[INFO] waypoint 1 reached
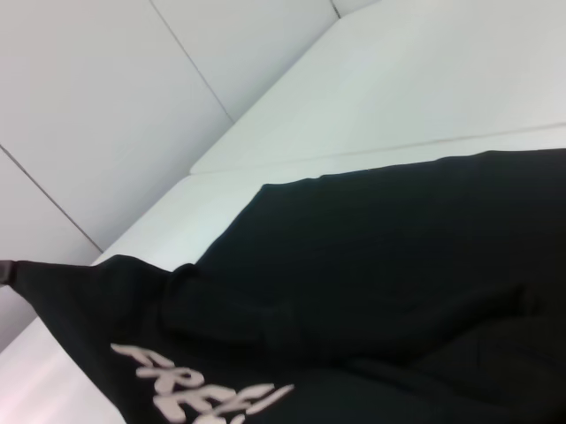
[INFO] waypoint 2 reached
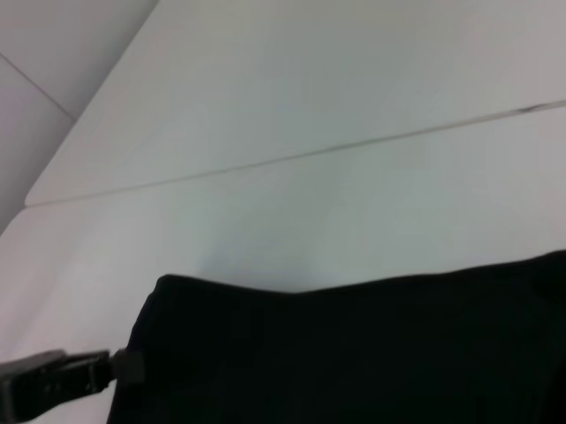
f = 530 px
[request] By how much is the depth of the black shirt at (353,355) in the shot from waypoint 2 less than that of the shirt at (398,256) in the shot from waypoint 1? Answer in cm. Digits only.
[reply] 18.1
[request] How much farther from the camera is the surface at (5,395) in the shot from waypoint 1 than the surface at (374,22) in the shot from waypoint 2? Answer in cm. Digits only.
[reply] 19.4
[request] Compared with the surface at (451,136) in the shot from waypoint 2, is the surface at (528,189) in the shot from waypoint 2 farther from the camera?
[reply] no
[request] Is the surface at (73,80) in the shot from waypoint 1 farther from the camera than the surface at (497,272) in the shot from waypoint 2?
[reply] yes
